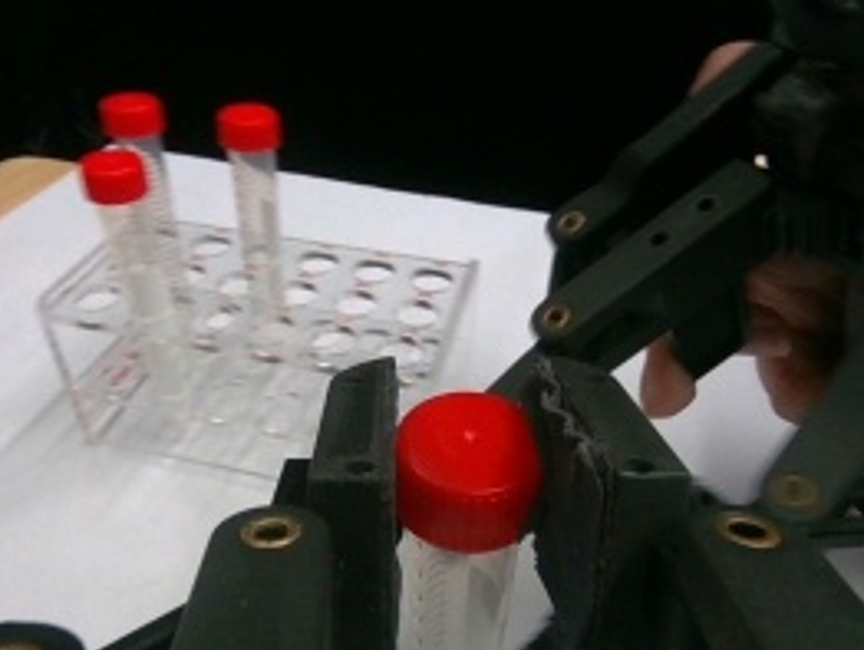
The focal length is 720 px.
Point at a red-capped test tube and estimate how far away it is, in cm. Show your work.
Location: (245, 123)
Edges: (249, 103), (257, 354)
Size in pixels = √((257 − 249)² + (354 − 103)²) = 251 px
Actual size ≈ 9.3 cm
Depth = focal length × actual size ÷ size in pixels = 720 × 9.3 ÷ 251 = 26.7 cm
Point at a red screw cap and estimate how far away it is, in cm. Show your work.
Location: (463, 443)
Edges: (468, 394), (468, 552)
Size in pixels = 552 − 394 = 158 px
Actual size ≈ 1.9 cm
Depth = focal length × actual size ÷ size in pixels = 720 × 1.9 ÷ 158 = 8.7 cm
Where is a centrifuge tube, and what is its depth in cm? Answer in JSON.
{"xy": [110, 169], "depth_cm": 22.8}
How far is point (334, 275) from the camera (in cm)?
28.9
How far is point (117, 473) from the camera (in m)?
0.300
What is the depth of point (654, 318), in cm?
14.6
